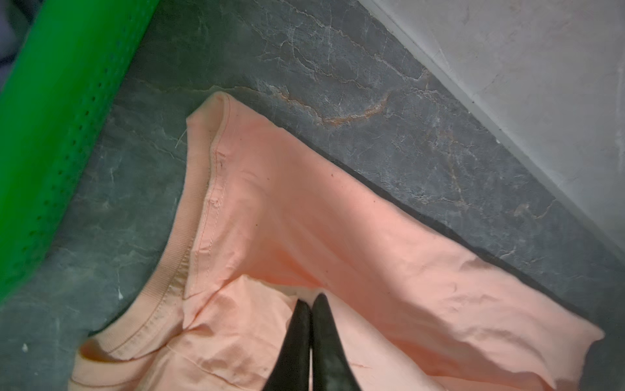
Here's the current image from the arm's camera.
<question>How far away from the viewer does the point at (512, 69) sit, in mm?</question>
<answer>~233 millimeters</answer>
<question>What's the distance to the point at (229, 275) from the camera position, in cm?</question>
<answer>~16.9 centimeters</answer>
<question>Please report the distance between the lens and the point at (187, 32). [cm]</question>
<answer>~16.0 centimeters</answer>
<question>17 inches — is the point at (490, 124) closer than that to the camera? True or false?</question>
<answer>true</answer>
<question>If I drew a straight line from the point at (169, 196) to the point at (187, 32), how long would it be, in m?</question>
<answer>~0.113 meters</answer>
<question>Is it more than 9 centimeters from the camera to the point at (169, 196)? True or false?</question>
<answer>true</answer>
